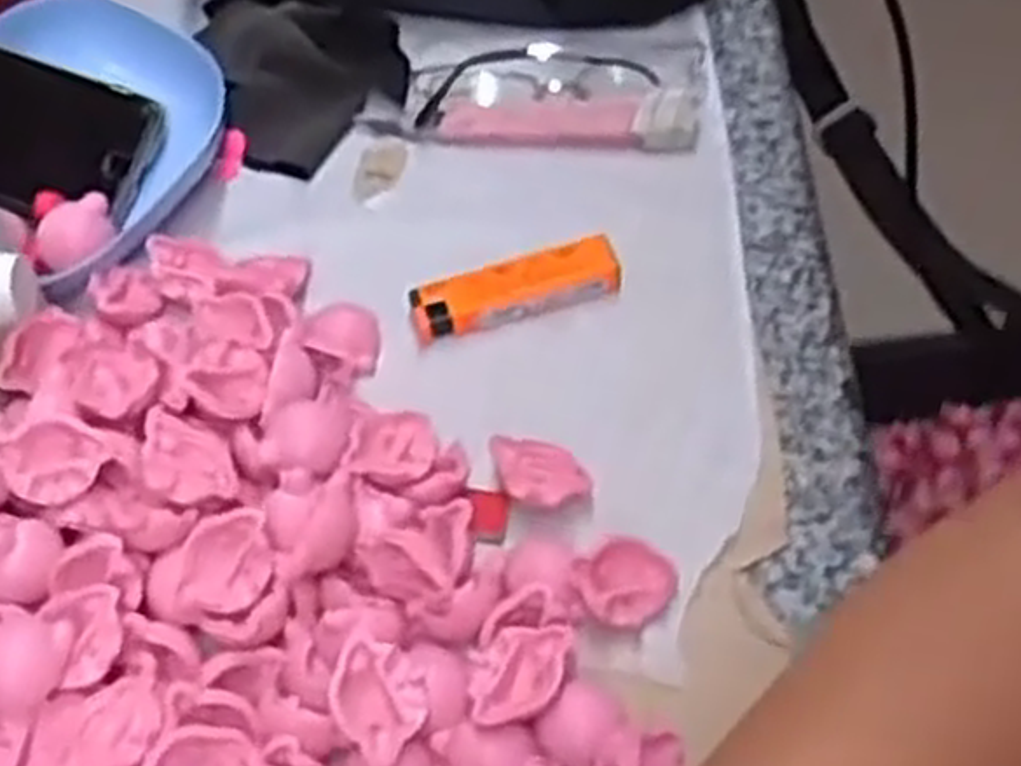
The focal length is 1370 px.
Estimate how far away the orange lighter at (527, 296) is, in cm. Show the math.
Edges: (410, 318), (619, 260)
Real size ≈ 8.4 cm
Size in the image = √((619 - 410)² + (318 - 260)²) = 217 px
Depth = focal length · real size / size in the image = 1370 · 8.4 / 217 = 53.0 cm
